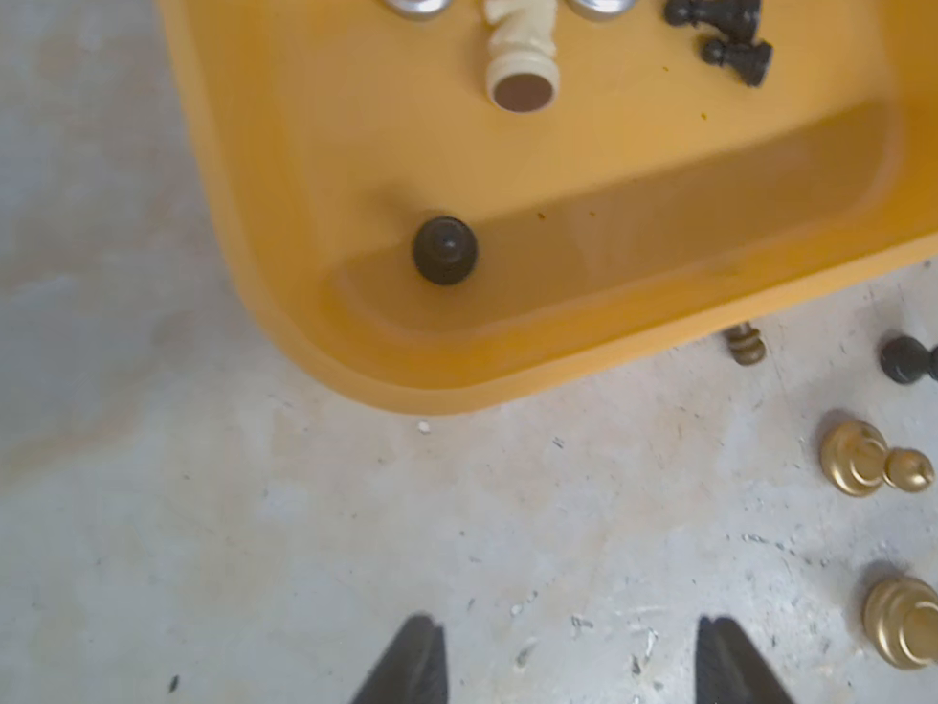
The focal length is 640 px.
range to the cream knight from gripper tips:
0.163 m
